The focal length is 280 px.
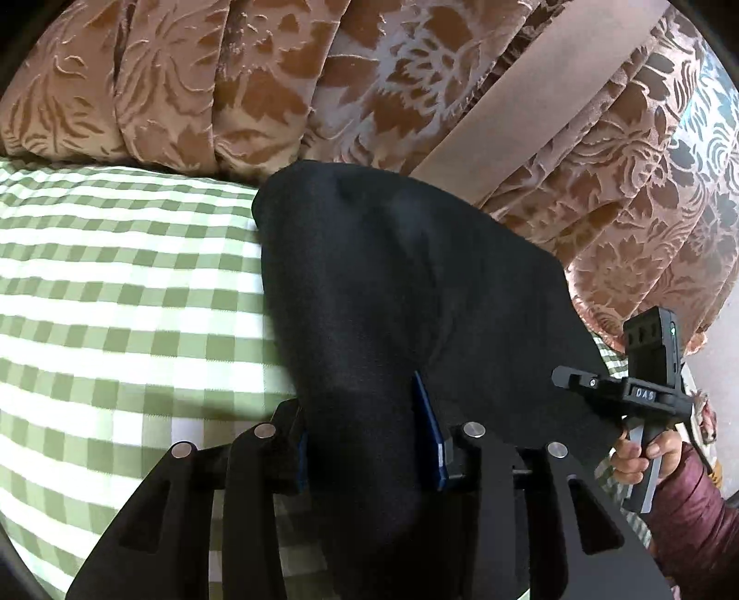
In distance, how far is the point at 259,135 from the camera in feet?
0.597

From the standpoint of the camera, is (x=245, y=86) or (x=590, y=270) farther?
(x=590, y=270)

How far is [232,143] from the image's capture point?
18.4 centimetres

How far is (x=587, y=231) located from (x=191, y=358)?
1.520 ft

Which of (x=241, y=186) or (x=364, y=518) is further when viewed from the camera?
(x=241, y=186)

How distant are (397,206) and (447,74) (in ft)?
0.448

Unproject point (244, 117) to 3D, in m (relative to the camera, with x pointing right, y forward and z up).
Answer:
(-0.095, 0.165, 0.144)

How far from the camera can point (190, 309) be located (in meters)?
0.128

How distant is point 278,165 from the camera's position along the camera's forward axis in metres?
0.215

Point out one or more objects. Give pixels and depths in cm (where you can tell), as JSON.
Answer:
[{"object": "black pants", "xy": [393, 286], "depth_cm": 12.2}, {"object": "maroon sleeve", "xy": [693, 499]}]

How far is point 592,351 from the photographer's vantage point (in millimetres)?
215

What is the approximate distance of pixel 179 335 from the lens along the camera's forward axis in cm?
11.7

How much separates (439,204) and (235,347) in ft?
0.469

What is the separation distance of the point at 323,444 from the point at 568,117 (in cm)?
31.5

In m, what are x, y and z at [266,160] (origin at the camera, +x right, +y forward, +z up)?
(-0.088, 0.207, 0.125)

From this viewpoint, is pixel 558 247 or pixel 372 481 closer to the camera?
pixel 372 481

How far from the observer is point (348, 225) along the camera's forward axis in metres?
0.124

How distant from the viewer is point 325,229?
0.381 ft
